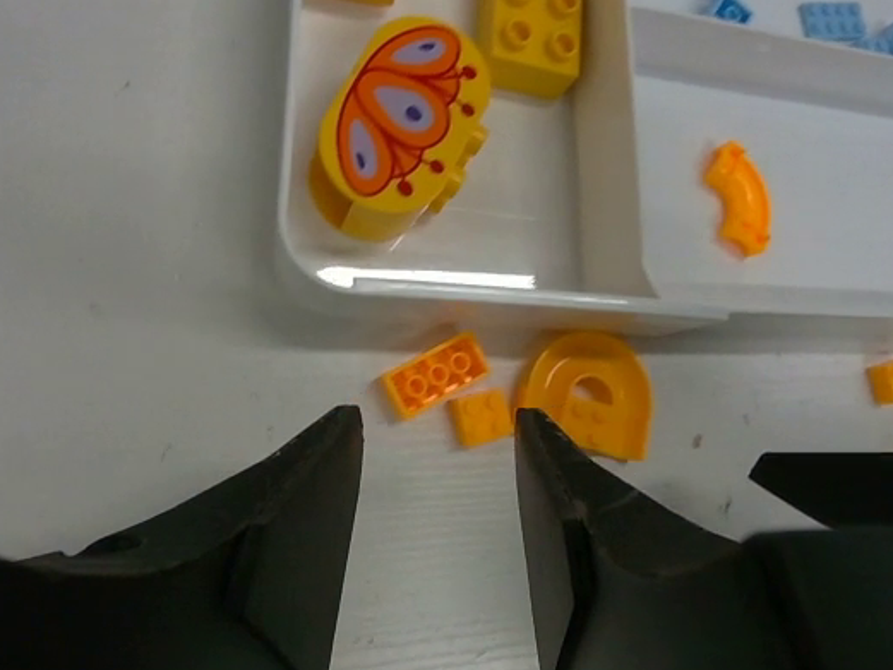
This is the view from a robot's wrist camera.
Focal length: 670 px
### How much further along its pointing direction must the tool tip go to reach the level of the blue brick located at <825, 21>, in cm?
Around 20.6 centimetres forward.

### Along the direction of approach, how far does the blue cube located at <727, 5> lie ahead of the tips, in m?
Something like 0.185 metres.

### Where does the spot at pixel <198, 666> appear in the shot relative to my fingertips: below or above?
In the shot, the spot at pixel <198, 666> is below the fingertips.

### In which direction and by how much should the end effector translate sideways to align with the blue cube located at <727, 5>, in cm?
Close to 10.6 centimetres right.

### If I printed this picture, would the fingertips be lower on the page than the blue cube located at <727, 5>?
Yep.

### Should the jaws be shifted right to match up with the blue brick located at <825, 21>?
yep

